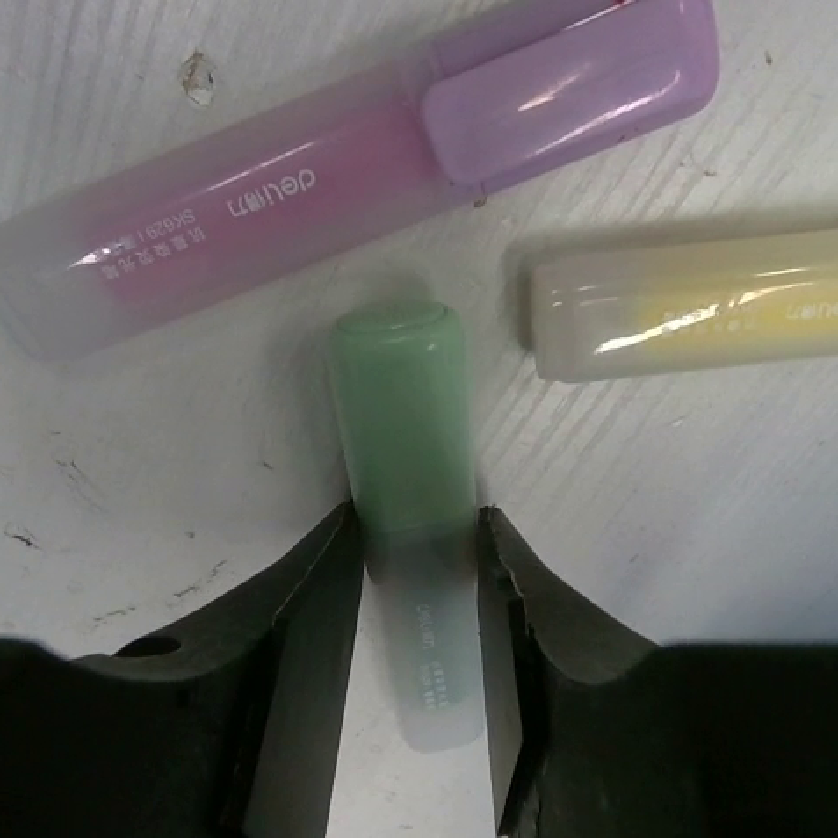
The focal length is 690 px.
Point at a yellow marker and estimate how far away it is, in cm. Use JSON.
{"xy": [765, 317], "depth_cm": 11.8}
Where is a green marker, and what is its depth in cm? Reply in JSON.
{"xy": [399, 413], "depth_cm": 11.9}
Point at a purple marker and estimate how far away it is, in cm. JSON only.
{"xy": [327, 167], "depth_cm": 9.9}
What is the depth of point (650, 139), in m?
0.115
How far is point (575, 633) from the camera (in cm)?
7.6
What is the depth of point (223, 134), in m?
0.102
